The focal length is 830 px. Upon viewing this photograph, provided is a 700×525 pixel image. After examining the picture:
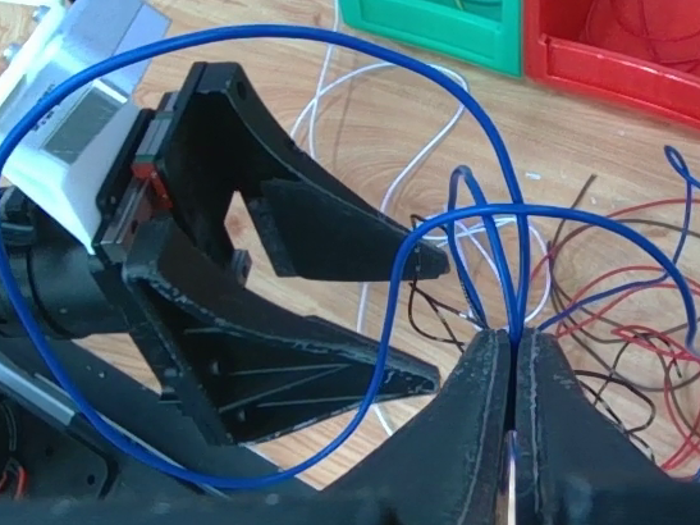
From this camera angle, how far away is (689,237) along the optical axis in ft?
1.319

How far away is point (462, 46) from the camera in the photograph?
448 millimetres

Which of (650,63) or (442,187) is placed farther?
(442,187)

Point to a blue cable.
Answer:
(241, 31)

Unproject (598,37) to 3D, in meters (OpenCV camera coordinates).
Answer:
(0.138, -0.125, 0.441)

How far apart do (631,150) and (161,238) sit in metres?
0.268

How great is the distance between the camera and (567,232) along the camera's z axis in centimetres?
43.4

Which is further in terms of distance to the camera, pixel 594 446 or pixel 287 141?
pixel 287 141

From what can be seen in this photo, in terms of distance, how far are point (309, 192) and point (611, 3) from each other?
22.5 cm

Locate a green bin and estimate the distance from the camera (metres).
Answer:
(424, 5), 0.452 metres

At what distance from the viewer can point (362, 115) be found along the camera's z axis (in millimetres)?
512

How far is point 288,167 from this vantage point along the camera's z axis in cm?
32.8

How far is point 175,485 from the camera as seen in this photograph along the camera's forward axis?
1.741 ft

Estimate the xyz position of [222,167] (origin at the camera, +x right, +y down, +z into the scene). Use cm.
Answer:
(-4.6, -3.6, 32.7)

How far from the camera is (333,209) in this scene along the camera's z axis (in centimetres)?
33.9

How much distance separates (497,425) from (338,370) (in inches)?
8.26

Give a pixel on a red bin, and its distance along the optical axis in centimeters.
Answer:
(625,86), 39.7 centimeters

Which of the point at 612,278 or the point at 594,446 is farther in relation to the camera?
the point at 612,278

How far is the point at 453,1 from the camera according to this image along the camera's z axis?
490 mm

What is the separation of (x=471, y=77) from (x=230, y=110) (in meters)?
0.210
